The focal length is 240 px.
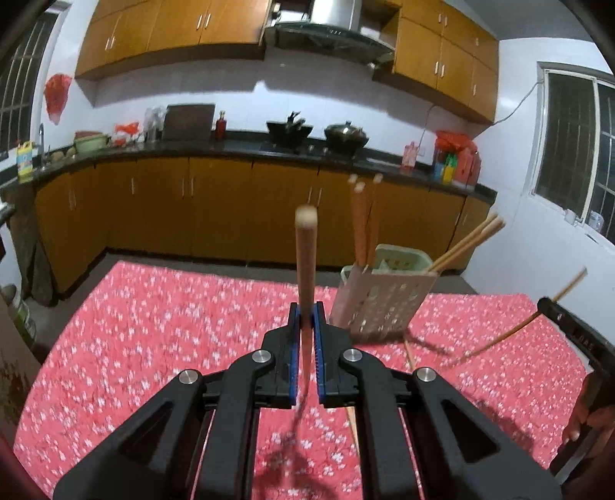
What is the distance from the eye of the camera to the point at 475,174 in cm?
165.9

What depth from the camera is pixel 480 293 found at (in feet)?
5.488

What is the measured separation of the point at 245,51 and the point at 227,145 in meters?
0.742

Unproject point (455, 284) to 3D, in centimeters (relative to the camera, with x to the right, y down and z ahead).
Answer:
(132.6, 30.6, 180.8)

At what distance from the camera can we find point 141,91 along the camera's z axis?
1293 mm

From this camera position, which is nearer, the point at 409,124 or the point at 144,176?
the point at 144,176

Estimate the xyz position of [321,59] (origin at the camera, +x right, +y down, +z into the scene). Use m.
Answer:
(0.113, -1.504, 1.425)

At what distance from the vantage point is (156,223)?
132.2 centimetres

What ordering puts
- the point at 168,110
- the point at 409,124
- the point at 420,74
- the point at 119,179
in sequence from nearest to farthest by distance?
the point at 119,179
the point at 420,74
the point at 168,110
the point at 409,124

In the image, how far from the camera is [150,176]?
1.169 meters

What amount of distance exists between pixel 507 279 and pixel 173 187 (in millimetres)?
2499

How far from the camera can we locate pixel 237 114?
1564 mm

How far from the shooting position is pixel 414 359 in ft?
1.080

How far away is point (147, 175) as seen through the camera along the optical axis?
1.160 metres

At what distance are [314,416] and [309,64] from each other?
2044 millimetres

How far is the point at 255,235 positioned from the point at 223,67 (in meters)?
1.372

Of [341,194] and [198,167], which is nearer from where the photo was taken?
[198,167]

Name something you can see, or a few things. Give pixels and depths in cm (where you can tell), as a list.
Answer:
- perforated plastic utensil holder (379,300): 30.8 cm
- wooden chopstick (306,262)
- kitchen counter (231,148): 125.1 cm
- red floral cloth (154,327): 29.6 cm
